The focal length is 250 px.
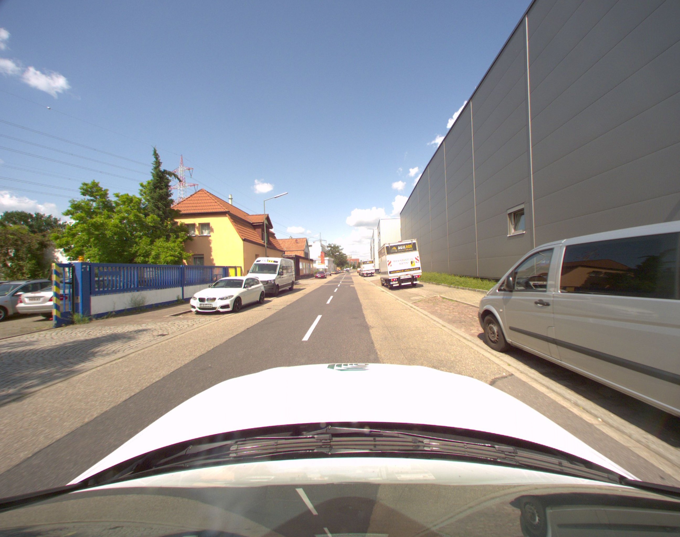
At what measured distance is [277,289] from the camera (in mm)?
16465

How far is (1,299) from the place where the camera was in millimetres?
9760

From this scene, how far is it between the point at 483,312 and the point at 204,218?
69.4ft

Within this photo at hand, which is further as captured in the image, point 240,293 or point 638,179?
point 240,293

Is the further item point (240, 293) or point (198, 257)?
point (198, 257)

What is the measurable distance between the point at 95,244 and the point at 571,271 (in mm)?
19356

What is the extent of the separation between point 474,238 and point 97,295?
1764cm

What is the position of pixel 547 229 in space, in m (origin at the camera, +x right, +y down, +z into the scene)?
(7.17, -1.33, 9.02)

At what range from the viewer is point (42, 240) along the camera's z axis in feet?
54.9

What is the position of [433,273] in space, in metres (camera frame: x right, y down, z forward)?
(7.96, 0.55, 22.92)

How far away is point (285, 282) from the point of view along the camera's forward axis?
723 inches

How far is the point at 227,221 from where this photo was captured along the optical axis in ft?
66.3

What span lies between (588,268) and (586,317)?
712 mm

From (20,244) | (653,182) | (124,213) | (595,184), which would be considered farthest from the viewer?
(20,244)

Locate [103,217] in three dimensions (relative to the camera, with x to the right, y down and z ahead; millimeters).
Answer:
(-15182, -3097, 16024)

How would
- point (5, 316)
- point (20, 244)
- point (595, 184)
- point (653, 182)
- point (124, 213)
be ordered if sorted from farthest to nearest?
point (20, 244)
point (124, 213)
point (5, 316)
point (595, 184)
point (653, 182)

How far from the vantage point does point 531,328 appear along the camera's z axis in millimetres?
3596

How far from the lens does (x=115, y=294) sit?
30.6ft

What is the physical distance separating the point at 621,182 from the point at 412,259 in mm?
11300

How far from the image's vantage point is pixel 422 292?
1448cm

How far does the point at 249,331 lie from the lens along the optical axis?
21.7 ft

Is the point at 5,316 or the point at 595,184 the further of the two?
the point at 5,316

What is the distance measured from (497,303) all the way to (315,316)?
209 inches
